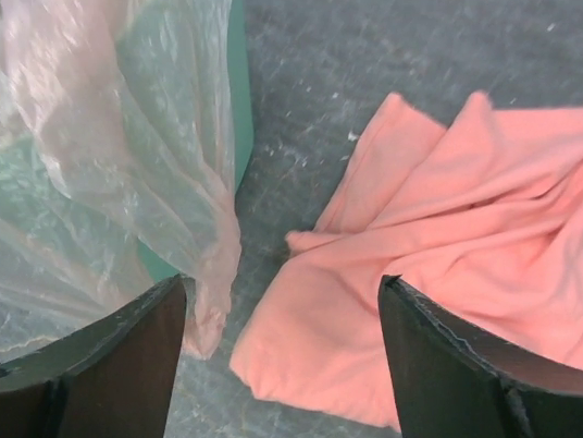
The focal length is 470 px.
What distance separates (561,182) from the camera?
1.289ft

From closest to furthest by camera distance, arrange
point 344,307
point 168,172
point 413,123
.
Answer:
point 168,172 → point 344,307 → point 413,123

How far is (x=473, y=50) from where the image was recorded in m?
0.46

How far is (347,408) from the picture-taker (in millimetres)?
339

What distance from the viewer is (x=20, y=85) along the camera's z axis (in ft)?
0.45

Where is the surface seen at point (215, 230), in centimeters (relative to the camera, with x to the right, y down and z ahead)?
(-3.0, 0.5, 18.9)

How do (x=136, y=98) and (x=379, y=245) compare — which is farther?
(x=379, y=245)

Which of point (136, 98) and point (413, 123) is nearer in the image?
point (136, 98)

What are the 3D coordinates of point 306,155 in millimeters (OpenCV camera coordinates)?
(13, -57, 428)

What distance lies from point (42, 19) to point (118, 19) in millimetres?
23

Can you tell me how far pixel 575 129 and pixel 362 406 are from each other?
30.9cm

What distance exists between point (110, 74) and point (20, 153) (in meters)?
0.04

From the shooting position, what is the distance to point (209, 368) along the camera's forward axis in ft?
1.21

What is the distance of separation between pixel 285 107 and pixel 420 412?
373 mm

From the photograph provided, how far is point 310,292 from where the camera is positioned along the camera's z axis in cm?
35.7

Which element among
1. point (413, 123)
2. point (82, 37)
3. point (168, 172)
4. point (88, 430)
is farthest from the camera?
point (413, 123)

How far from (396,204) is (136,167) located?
269mm

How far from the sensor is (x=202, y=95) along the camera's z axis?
17.5 cm

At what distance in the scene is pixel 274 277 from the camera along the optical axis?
1.198 ft

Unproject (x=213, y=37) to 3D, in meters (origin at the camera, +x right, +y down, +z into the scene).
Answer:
(-0.028, -0.066, 0.173)

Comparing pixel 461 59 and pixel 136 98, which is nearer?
pixel 136 98

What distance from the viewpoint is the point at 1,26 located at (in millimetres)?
144

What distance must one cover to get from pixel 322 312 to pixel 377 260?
0.204 ft
